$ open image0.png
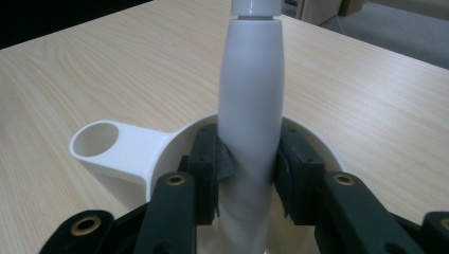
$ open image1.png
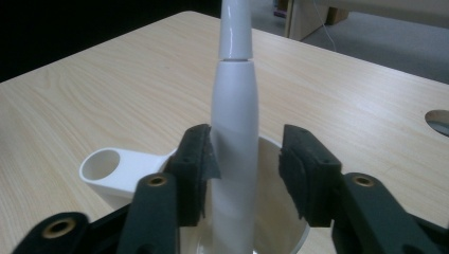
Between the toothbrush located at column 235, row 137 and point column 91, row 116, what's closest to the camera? toothbrush located at column 235, row 137
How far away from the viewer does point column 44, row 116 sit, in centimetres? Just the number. 30.5
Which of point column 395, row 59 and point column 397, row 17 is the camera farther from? point column 395, row 59
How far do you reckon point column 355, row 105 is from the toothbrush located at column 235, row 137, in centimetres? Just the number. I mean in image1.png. 25.5
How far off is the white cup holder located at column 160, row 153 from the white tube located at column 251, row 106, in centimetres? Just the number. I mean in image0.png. 4.1
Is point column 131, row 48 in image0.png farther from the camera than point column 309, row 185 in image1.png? Yes
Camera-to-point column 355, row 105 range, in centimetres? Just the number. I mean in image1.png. 28.6
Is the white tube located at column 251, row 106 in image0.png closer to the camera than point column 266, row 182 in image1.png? Yes
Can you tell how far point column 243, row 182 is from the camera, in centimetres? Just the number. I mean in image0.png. 8.7
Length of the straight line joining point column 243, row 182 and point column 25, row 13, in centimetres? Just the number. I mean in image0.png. 55.3
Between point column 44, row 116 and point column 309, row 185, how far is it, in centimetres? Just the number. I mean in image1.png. 35.5
